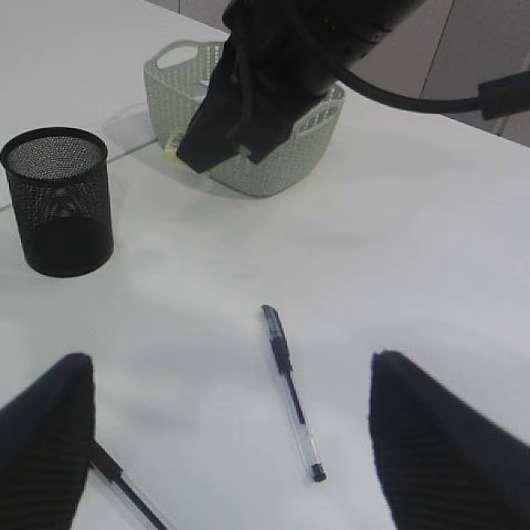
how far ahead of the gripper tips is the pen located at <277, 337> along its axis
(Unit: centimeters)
approx. 28.0 cm
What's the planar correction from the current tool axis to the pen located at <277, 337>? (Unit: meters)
right 0.040 m, down 0.152 m
